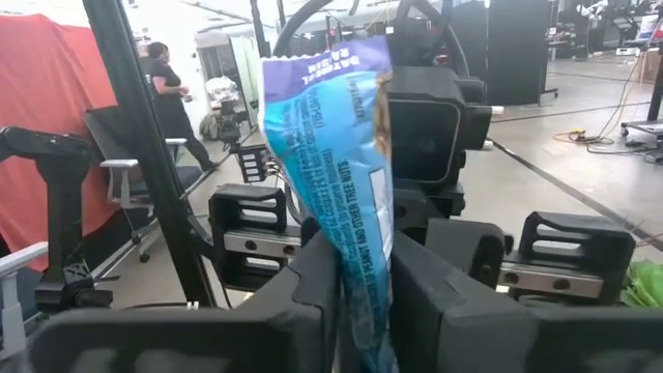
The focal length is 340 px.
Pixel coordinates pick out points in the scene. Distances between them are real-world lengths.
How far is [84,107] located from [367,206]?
296.4 centimetres

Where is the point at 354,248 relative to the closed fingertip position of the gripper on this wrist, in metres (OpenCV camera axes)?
(-0.004, -0.003, -0.025)

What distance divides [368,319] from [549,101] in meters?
6.217

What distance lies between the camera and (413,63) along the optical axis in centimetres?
20.2

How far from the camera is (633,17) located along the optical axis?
4498 mm

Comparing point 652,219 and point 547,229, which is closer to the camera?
point 547,229

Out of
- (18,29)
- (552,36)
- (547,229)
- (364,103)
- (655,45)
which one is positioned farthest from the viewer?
(552,36)

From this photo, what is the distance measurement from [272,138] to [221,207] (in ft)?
0.342

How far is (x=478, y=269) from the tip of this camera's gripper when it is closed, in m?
0.054

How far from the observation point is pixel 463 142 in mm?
161

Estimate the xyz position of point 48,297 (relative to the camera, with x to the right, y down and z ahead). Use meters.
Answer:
(-0.425, 0.169, 0.500)

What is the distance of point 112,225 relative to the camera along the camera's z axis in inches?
102.48

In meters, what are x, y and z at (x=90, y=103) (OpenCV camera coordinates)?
(-1.770, -0.615, 2.453)

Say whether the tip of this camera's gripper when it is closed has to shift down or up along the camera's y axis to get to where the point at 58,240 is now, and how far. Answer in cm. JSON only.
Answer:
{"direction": "down", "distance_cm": 6.8}

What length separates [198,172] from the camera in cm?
283.2

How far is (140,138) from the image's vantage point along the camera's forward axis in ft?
1.523

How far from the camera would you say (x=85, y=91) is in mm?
2415

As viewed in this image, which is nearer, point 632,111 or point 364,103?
point 364,103

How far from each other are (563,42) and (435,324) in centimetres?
665.8

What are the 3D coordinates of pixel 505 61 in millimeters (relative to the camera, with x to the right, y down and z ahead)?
(2622, -1857, 4951)

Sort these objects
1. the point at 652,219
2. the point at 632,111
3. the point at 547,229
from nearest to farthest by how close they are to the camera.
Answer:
the point at 547,229, the point at 652,219, the point at 632,111

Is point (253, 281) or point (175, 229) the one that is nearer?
point (253, 281)

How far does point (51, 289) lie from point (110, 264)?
7.921 feet

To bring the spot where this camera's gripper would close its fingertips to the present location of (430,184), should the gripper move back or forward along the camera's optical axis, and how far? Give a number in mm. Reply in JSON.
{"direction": "forward", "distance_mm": 60}

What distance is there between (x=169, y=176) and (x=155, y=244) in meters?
2.626

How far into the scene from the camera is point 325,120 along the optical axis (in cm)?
7.6

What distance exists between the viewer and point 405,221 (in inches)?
6.06
